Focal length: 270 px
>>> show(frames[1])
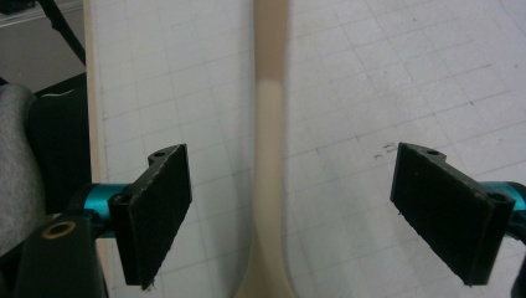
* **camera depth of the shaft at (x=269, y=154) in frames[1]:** 6.0 inches
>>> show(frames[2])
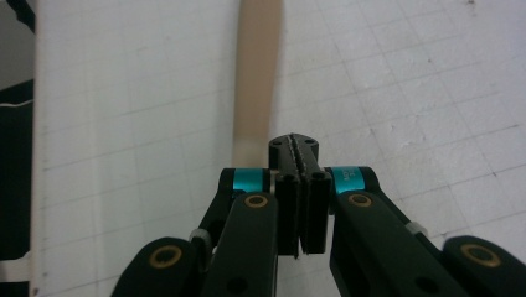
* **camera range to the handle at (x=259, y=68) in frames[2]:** 5.9 inches
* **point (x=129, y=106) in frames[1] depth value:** 6.7 inches
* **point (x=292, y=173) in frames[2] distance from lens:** 3.1 inches
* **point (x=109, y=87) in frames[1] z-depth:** 7.0 inches
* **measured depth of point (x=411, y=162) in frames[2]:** 5.1 inches
